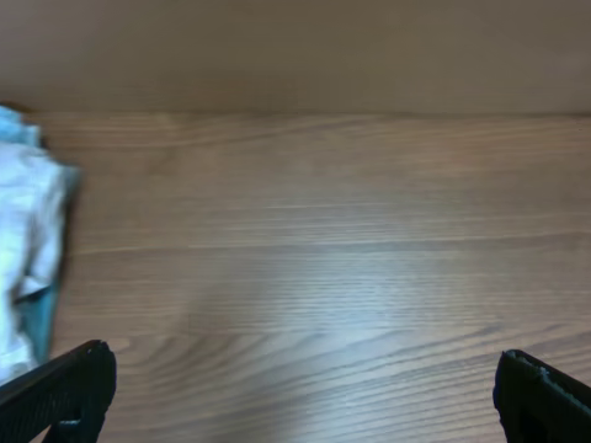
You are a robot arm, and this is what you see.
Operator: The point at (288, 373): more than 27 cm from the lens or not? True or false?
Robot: true
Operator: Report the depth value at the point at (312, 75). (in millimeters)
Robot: 400 mm
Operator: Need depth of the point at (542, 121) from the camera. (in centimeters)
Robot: 48.7 cm
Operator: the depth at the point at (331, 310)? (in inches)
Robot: 16.0 in
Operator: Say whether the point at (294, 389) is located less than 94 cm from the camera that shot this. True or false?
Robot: true
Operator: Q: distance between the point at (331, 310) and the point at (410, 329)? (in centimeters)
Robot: 8.2 cm
